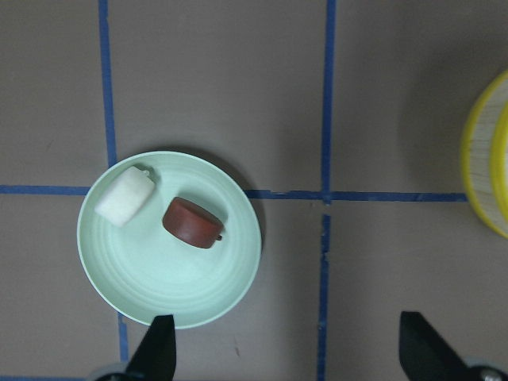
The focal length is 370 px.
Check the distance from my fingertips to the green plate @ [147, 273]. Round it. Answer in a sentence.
From the fingertips, the distance to the green plate comes to 0.31 m.

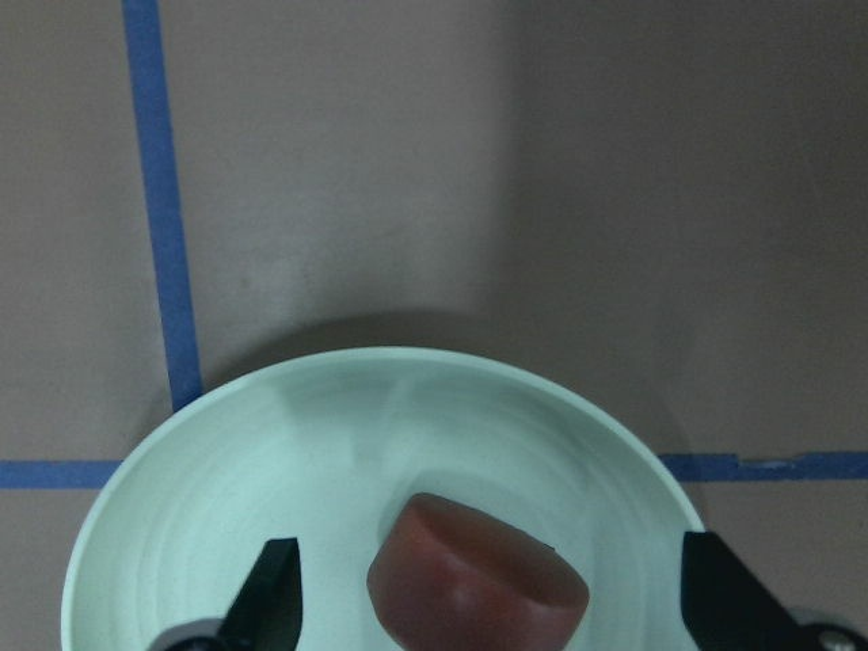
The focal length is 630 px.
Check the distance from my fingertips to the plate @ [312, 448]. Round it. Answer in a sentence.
From the fingertips, the distance to the plate comes to 0.06 m.

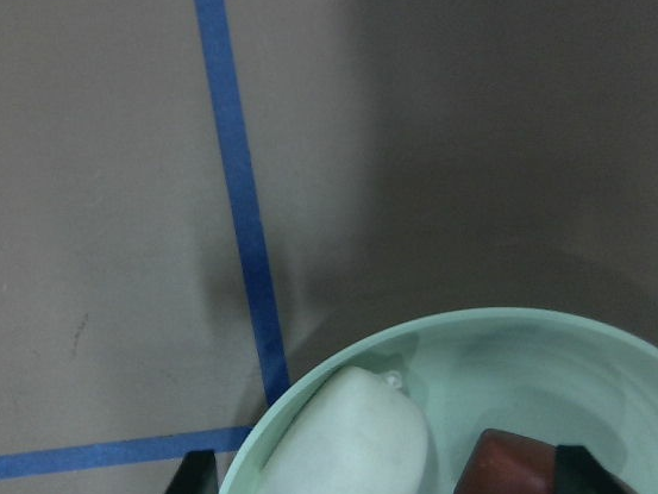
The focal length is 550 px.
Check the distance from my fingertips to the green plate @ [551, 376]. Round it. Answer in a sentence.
From the fingertips, the distance to the green plate comes to 0.08 m.

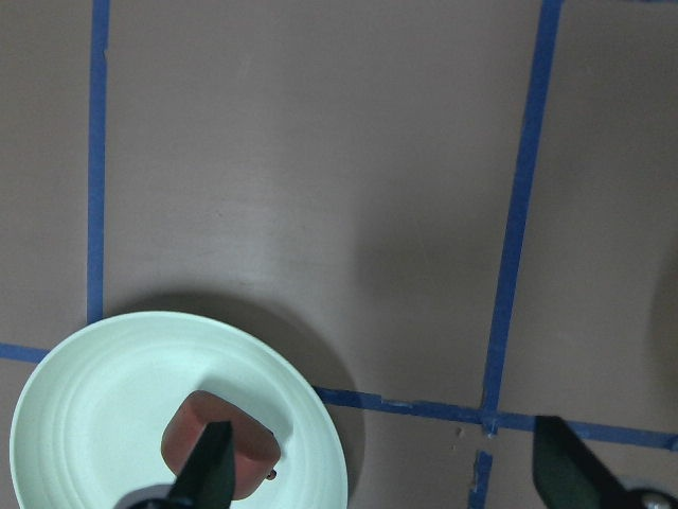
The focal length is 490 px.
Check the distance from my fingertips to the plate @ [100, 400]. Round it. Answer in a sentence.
From the fingertips, the distance to the plate comes to 0.21 m.

